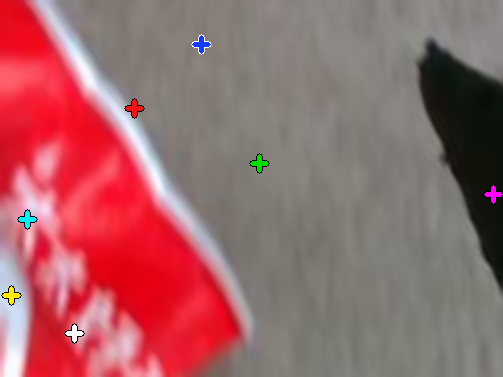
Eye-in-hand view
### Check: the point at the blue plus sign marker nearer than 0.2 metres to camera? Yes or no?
No.

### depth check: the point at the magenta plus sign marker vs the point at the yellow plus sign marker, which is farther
The point at the yellow plus sign marker.

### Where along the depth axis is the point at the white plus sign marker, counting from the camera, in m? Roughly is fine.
0.19 metres.

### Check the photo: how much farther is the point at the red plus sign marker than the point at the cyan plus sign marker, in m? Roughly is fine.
0.05 metres.

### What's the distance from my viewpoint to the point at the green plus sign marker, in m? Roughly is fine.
0.25 metres.

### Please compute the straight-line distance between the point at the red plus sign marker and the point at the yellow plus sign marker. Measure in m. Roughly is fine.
0.08 metres.

